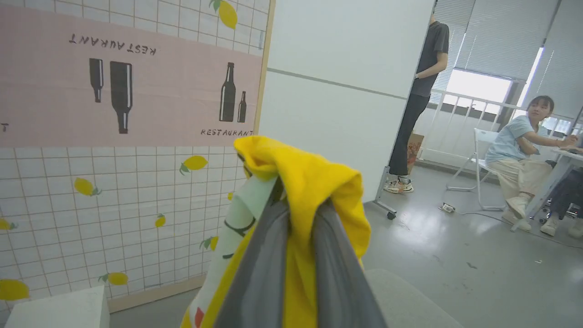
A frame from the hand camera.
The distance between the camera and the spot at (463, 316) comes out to 105 cm.
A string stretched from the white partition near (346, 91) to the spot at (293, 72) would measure 36 cm.
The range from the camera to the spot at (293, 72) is 100 cm.
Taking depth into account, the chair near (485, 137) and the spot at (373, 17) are 223 cm apart.
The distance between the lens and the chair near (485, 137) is 238 cm.
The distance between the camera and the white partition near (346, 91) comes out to 120 cm.
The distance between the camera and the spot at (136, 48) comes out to 54 cm.
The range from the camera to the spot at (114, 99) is 55 cm.
